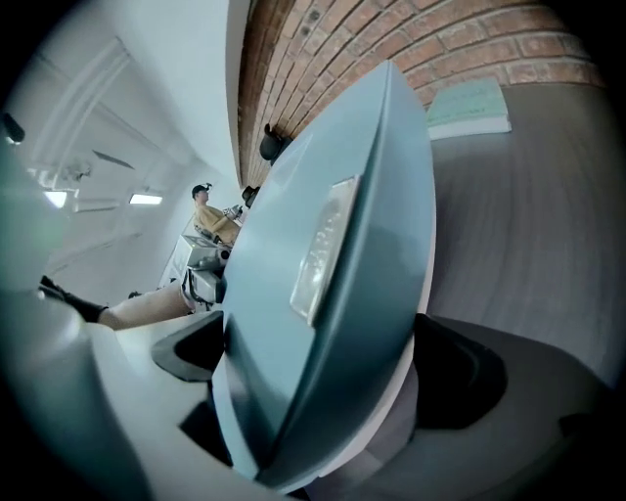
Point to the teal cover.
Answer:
(334, 295)

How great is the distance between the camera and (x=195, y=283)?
0.170 metres

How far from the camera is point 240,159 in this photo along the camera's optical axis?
1788mm

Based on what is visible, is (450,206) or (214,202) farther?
(214,202)

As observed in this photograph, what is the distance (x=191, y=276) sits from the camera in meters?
0.179

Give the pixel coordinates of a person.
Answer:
(210, 218)

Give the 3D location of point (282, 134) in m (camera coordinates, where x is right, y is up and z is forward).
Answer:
(-0.217, 0.758, 0.860)

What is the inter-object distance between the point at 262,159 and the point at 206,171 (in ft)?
9.480

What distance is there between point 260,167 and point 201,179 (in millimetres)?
2739

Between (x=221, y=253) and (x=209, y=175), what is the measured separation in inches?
167.32

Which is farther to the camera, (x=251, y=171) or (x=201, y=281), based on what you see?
(x=251, y=171)

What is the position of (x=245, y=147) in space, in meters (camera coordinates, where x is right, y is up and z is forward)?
(-0.753, 1.076, 1.358)

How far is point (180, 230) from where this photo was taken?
3.215 metres

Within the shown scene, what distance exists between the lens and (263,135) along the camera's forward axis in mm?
991

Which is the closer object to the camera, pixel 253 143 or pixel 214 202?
pixel 253 143

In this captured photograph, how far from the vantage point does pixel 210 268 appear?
0.214m

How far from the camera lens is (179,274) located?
0.628ft

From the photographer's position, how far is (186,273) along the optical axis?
0.183 metres

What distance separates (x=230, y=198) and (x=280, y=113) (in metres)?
3.407
